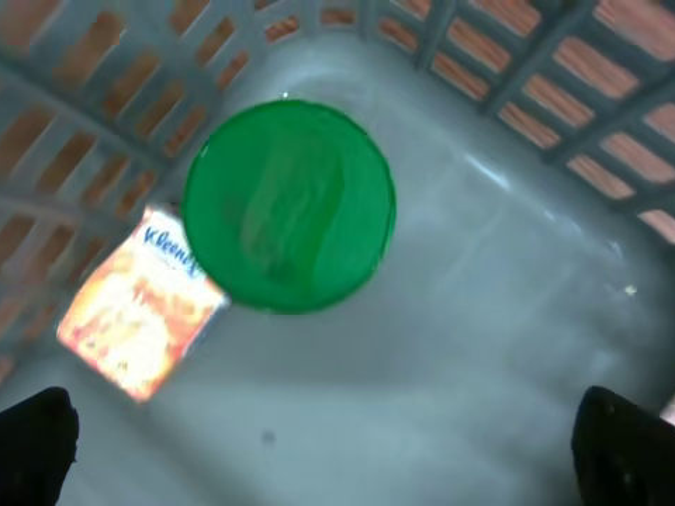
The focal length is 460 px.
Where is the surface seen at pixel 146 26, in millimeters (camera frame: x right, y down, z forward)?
(-62, -73, 142)

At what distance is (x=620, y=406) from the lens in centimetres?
8.1

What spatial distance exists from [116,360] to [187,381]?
0.121 feet

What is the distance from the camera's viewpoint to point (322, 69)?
21.8 cm

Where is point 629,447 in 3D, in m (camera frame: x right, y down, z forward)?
(0.046, 0.031, 0.076)

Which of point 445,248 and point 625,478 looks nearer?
point 625,478

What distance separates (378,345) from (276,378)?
0.171 ft

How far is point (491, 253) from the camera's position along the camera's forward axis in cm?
21.9

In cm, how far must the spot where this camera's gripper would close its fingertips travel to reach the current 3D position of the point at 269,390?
13.1

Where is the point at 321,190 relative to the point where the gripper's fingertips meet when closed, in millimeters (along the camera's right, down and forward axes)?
(3, -54, 50)

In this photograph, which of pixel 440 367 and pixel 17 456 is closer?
pixel 17 456

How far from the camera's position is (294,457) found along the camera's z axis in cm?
21.8

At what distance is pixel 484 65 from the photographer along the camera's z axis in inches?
7.01

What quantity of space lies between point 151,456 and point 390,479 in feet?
0.39

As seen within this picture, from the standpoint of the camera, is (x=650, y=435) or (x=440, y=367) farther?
(x=440, y=367)

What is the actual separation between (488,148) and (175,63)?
14.2 cm

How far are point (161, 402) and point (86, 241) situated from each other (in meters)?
0.09

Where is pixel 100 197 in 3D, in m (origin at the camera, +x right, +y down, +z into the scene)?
(-0.096, -0.023, 0.178)

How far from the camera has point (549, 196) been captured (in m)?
0.21

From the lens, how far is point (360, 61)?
0.21 metres

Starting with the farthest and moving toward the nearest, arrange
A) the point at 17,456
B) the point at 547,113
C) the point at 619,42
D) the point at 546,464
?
the point at 546,464 → the point at 547,113 → the point at 619,42 → the point at 17,456

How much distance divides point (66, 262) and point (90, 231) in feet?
0.06

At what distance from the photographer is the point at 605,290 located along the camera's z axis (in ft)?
0.70

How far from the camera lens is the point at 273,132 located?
0.14 m

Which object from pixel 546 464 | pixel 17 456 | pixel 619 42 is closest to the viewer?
pixel 17 456

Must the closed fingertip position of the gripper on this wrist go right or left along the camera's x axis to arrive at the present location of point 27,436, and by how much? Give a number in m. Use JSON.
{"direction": "left", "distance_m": 0.044}

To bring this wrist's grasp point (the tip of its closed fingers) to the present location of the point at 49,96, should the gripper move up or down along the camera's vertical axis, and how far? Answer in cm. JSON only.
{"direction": "up", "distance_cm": 8.1}
